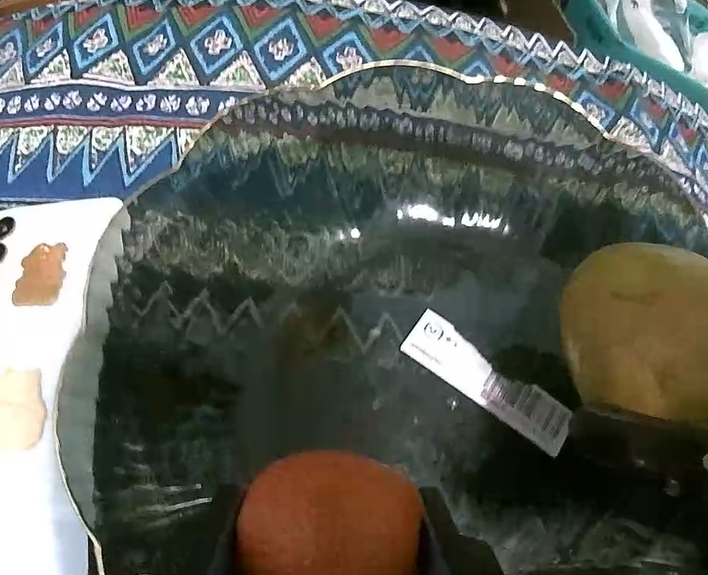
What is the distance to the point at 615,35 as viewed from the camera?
1.124 ft

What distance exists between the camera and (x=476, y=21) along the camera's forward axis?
252 mm

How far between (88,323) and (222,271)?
56 mm

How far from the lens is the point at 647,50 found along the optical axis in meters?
0.404

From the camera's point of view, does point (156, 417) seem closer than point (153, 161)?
Yes

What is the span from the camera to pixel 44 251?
167mm

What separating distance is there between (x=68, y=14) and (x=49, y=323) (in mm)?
206

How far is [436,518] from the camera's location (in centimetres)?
9.4

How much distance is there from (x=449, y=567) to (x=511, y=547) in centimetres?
8.8

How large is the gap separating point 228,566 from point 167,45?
24.8 centimetres

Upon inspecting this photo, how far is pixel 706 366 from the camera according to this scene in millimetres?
93

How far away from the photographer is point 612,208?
17.0 cm

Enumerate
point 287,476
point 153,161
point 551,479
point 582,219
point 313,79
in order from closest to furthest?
1. point 287,476
2. point 551,479
3. point 582,219
4. point 153,161
5. point 313,79

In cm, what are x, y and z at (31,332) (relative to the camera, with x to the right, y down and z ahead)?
(-12.4, 1.2, 15.0)

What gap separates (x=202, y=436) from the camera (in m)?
0.151

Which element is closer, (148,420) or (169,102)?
(148,420)

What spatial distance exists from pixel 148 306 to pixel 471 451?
0.434 feet

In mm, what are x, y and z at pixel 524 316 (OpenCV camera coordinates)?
(70, 10, 182)

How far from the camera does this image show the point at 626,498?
0.486 ft

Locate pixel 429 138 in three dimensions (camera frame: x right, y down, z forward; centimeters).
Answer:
(3.0, -6.1, 18.2)

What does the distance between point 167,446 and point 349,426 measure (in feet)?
0.213

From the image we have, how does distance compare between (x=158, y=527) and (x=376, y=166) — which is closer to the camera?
(x=158, y=527)

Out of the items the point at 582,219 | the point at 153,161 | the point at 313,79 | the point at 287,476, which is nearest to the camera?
the point at 287,476
